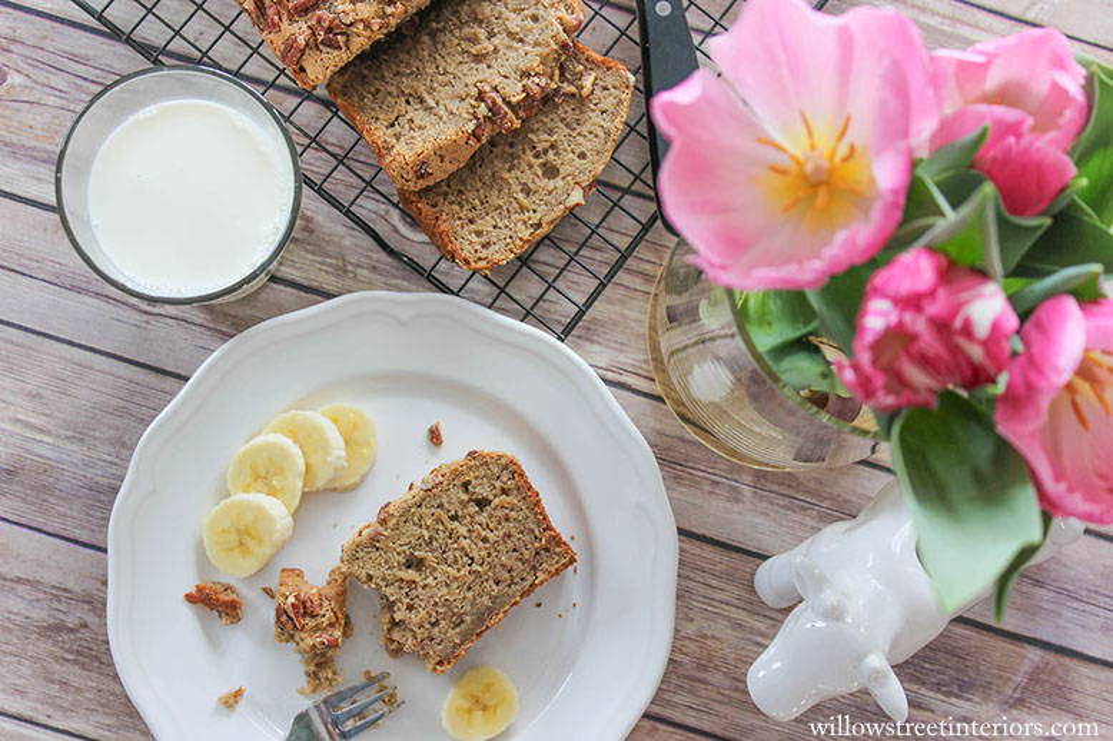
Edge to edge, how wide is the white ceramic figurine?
Roughly 0.066 m.
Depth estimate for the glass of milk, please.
Roughly 0.493 m.
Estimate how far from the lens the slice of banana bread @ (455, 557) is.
Roughly 0.504 m.
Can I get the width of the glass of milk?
Roughly 0.086 m.
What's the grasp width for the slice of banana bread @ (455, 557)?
Roughly 0.078 m.
